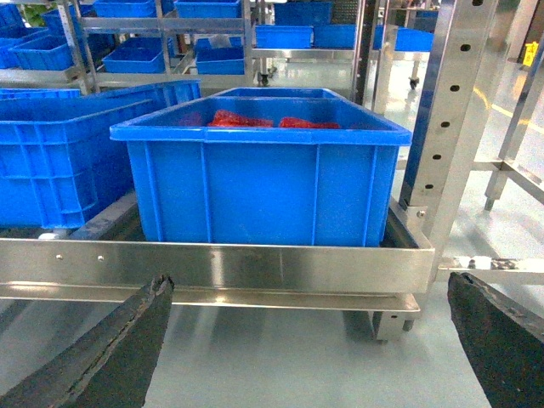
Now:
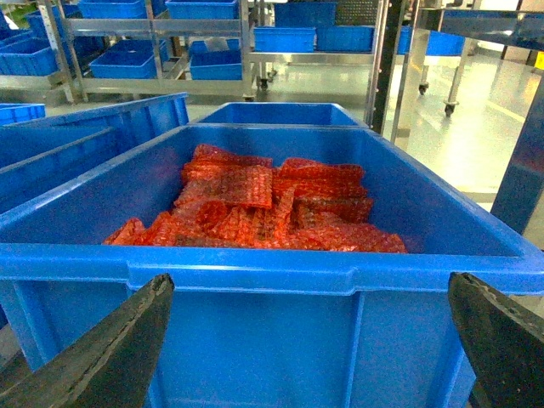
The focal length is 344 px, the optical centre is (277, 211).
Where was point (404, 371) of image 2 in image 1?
[343, 199]
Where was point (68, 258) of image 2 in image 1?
[174, 129]
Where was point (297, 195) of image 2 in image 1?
hidden
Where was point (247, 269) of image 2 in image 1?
[261, 131]
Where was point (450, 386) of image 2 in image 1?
[367, 207]
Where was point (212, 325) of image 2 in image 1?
[242, 170]
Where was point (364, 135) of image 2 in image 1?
[341, 103]
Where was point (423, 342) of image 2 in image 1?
[351, 180]
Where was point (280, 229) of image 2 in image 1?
hidden
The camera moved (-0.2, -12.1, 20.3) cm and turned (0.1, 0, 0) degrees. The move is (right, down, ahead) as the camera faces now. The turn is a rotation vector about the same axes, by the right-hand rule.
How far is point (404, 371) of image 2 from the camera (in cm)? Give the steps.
In image 1: (343, 199)
Lens distortion: small
Without the rotation = (343, 199) rotated by (-0.1, 0, 0) degrees = (343, 200)
Disparity in y = 200 - 371 = -171 px
Pixels from centre = 200 - 211 = -11 px
Depth = (focal length · move down - pixels from centre · move ahead) / disparity = (344 · (-12.1) - (-11) · 20.3) / (-171) = (-4162.4 - (-223.3)) / (-171) = -3939.1 / (-171) = 23.0 cm
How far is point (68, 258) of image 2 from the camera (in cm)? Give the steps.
In image 1: (174, 129)
Lens distortion: small
Without the rotation = (174, 129) rotated by (-0.1, 0, 0) degrees = (174, 130)
Disparity in y = 130 - 258 = -128 px
Pixels from centre = 130 - 211 = -81 px
Depth = (focal length · move down - pixels from centre · move ahead) / disparity = (344 · (-12.1) - (-81) · 20.3) / (-128) = (-4162.4 - (-1644.3)) / (-128) = -2518.1 / (-128) = 19.7 cm
